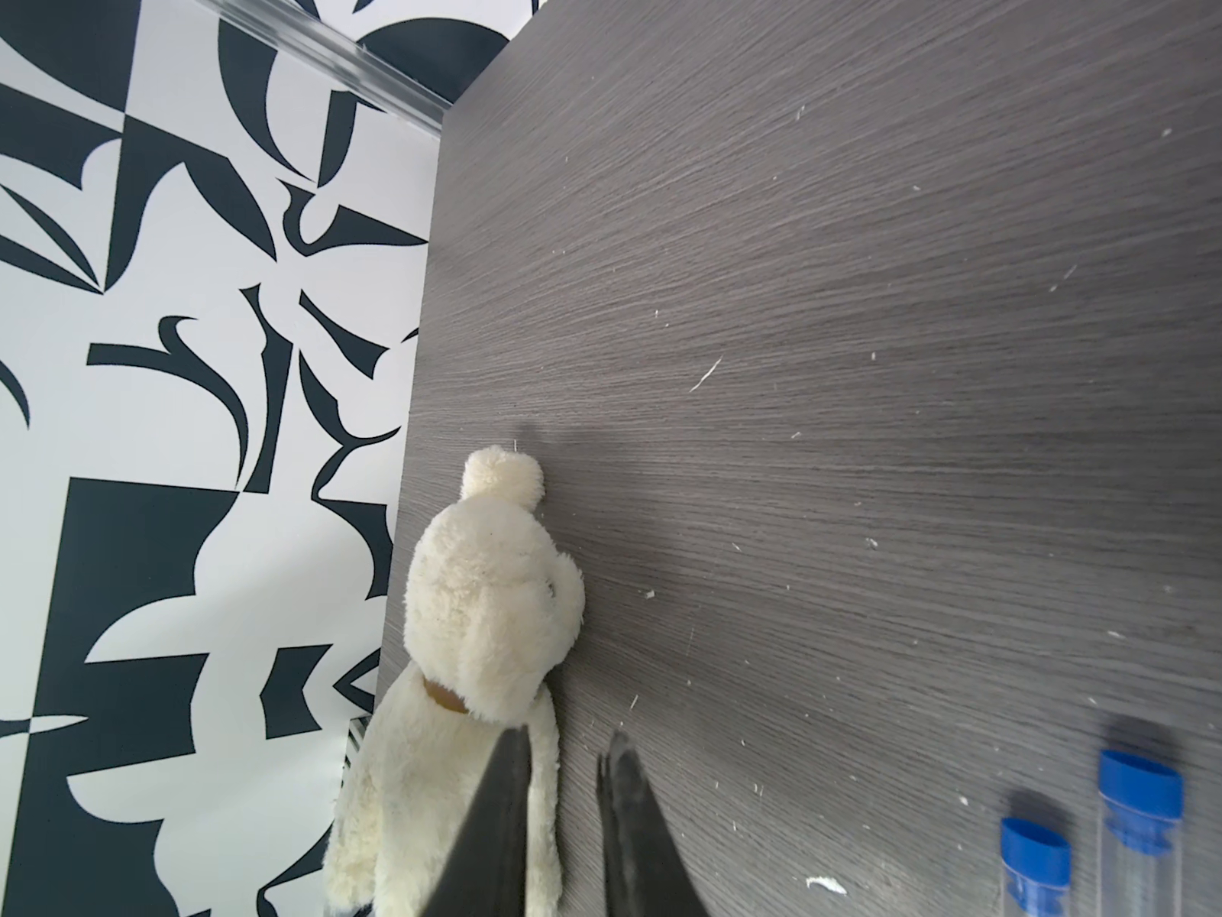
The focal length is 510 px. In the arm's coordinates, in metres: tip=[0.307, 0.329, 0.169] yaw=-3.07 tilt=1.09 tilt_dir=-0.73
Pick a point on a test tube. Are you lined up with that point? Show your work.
Test tube: at (1034, 848)
Where the gripper would land if lowered vertically: (586, 755)
Offset right in the picture ≈ 0.027 m
Offset up in the picture ≈ -0.040 m
Picture right, in the arm's axes = (cos(yaw), sin(yaw)) = (cos(-3.07), sin(-3.07)) = (-0.997, -0.072)
Picture up, in the arm's axes = (-sin(yaw), cos(yaw)) = (0.072, -0.997)
Move = offset right × picture right + offset up × picture up = 0.027 × (-0.997, -0.072) + (-0.040) × (0.072, -0.997) = (-0.030, 0.038) m
Goal = tip + move = (0.307, 0.329) + (-0.030, 0.038) = (0.277, 0.367) m
Distance to move = √((-0.030)² + 0.038²) = 0.048 m
Lined up (within 0.02 m)? 0.048 ≥ 0.02, so no
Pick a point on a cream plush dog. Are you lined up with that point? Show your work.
Cream plush dog: at (495, 590)
Where the gripper would land if lowered vertically: (586, 755)
Offset right in the picture ≈ -0.161 m
Offset up in the picture ≈ 0.027 m
Picture right, in the arm's axes = (cos(yaw), sin(yaw)) = (cos(-3.07), sin(-3.07)) = (-0.997, -0.072)
Picture up, in the arm's axes = (-sin(yaw), cos(yaw)) = (0.072, -0.997)
Move = offset right × picture right + offset up × picture up = -0.161 × (-0.997, -0.072) + 0.027 × (0.072, -0.997) = (0.162, -0.015) m
Goal = tip + move = (0.307, 0.329) + (0.162, -0.015) = (0.469, 0.314) m
Distance to move = √(0.162² + (-0.015)²) = 0.163 m
Lined up (within 0.02 m)? 0.163 ≥ 0.02, so no
